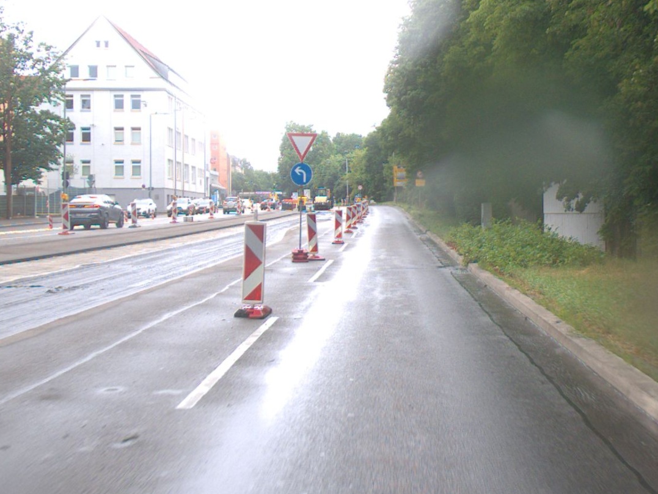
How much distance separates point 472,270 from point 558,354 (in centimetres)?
1262

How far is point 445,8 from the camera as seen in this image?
151 feet

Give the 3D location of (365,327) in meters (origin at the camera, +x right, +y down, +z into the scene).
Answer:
(0.46, 0.96, 12.47)

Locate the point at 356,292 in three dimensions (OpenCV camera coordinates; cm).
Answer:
(48, 75, 1703)

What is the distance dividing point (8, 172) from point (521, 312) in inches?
2554

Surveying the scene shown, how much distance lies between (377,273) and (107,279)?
5.66 m

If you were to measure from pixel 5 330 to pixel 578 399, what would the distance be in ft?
24.5

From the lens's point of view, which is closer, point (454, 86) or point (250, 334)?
point (250, 334)

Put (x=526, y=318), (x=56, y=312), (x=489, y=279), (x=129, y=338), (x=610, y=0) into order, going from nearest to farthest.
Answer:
(x=129, y=338)
(x=526, y=318)
(x=56, y=312)
(x=610, y=0)
(x=489, y=279)

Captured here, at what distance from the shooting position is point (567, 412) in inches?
290

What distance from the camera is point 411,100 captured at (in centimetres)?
5179

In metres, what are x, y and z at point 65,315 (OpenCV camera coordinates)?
(-3.64, 0.90, 14.12)

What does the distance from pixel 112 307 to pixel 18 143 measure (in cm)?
6228

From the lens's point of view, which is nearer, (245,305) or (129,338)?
(129,338)

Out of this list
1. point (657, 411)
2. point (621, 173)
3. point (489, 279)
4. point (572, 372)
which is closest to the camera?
point (657, 411)

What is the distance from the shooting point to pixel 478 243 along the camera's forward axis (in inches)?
980

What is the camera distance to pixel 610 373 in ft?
28.8

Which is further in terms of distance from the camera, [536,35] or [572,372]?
[536,35]

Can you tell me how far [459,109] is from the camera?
40.5 meters

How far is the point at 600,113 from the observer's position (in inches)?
786

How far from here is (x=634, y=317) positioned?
35.8 feet

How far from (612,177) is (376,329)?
1426 centimetres

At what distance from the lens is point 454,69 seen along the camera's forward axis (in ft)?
134
